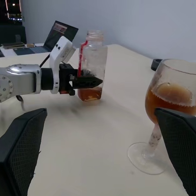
Operator: Is pixel (168, 135) at a shallower depth than the little reddish-brown drink @ (89, 93)?
Robot: Yes.
Operator: Give the 3D distance separating pixel (147, 178) and the little reddish-brown drink @ (89, 93). (Unit: cm) Reply in plain English.
Robot: Between pixel (147, 178) and the little reddish-brown drink @ (89, 93), the distance is 20.7 cm.
Operator: Quick one: depth of pixel (135, 58)? (Unit: cm) Reply in plain English.
Robot: The camera's distance to pixel (135, 58) comes out to 74.6 cm.
Operator: What's the depth of pixel (91, 128) in this frame? (Unit: cm) Reply in plain English.
Robot: Seen from the camera, pixel (91, 128) lies at a depth of 31.8 cm.
Operator: What depth does the camera see pixel (85, 93) at? (Unit: cm) Reply in plain English.
Robot: From where the picture was taken, pixel (85, 93) is about 37.3 cm away.
